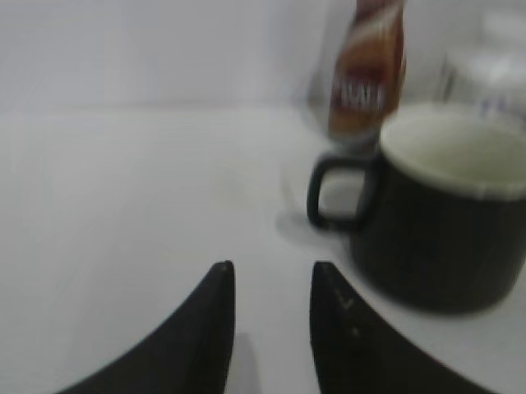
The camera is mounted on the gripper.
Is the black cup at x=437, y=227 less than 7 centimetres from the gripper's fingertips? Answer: No
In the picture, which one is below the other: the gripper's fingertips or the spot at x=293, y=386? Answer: The spot at x=293, y=386
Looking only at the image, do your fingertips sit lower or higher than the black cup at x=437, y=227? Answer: Lower
